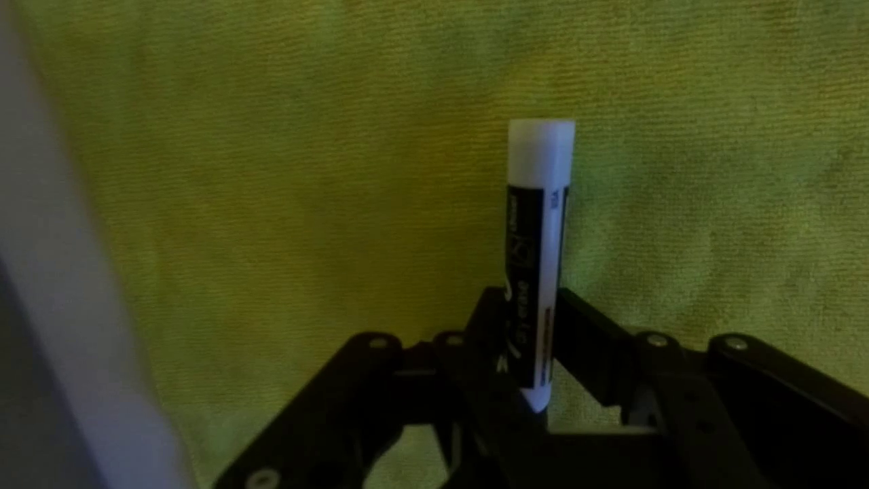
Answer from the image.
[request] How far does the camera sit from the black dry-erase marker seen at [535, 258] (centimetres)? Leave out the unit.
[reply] 15
